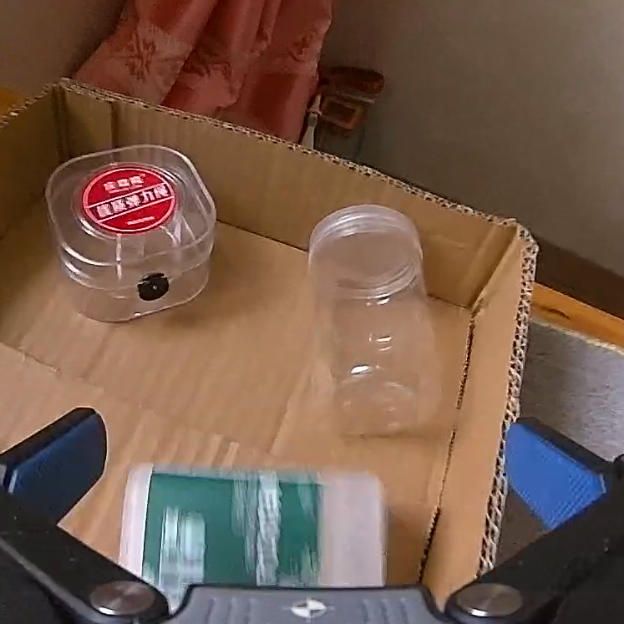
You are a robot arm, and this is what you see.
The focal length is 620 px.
Which object is physically narrower, the jar near (x=377, y=370) or the red label near (x=127, y=196)?
(1) the red label
(2) the jar
1
For a robot that picked up the jar near (x=377, y=370), which way would it carry it to reach the cardboard box near (x=205, y=381), left or right in the frame?
(1) left
(2) right
1
is the red label near (x=127, y=196) left or right of the jar near (x=377, y=370) in this picture?
(1) left
(2) right
1
which way does the red label near (x=127, y=196) move in the image to get to the cardboard box near (x=205, y=381), up or down?
(1) up
(2) down
2
